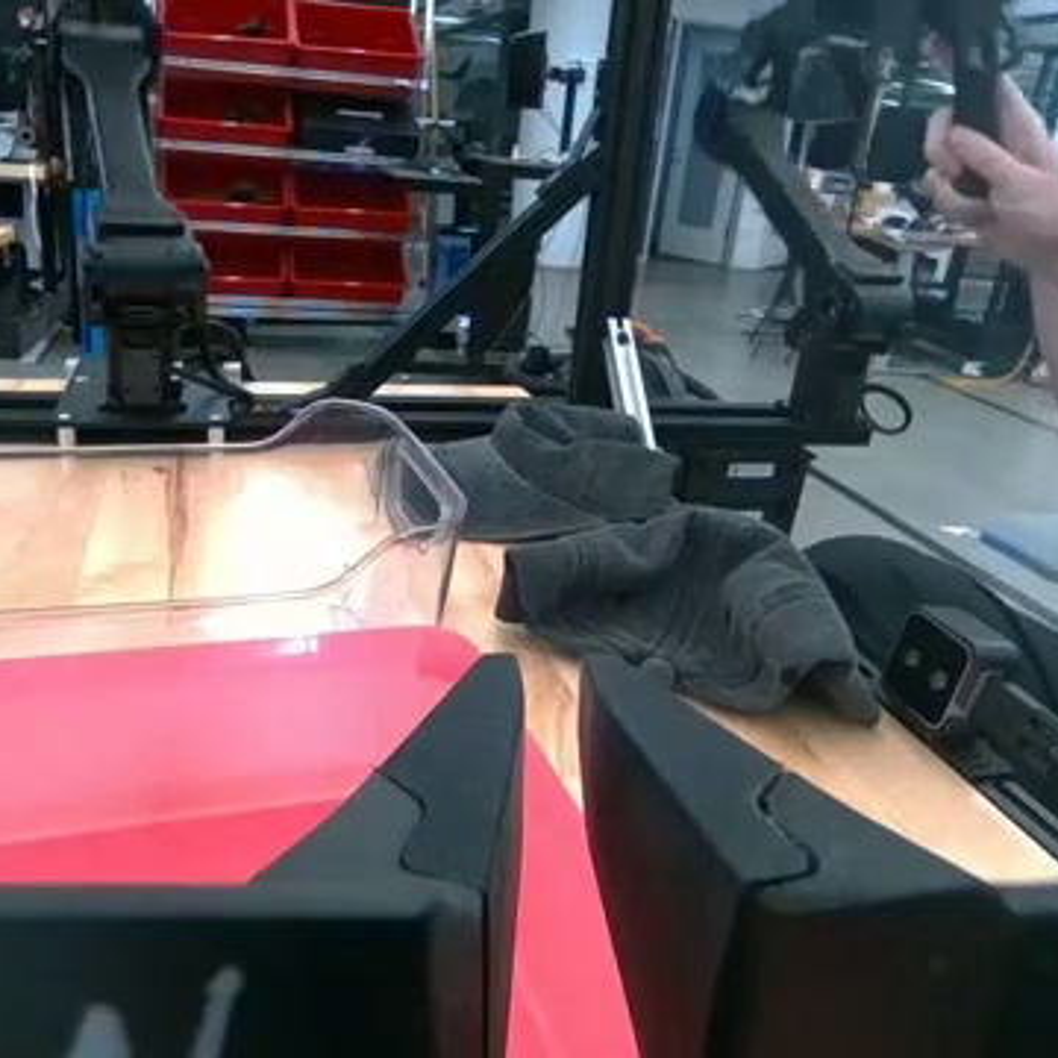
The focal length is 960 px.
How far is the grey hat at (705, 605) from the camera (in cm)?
45.0
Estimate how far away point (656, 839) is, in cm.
7.7
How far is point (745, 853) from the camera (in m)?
0.063
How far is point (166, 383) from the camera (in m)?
0.719
